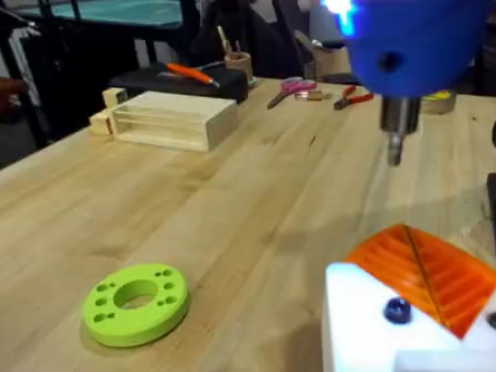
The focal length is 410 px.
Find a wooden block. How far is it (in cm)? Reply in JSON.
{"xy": [184, 122], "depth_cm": 65.2}
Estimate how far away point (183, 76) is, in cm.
81.4
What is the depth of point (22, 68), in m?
2.314
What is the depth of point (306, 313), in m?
0.370
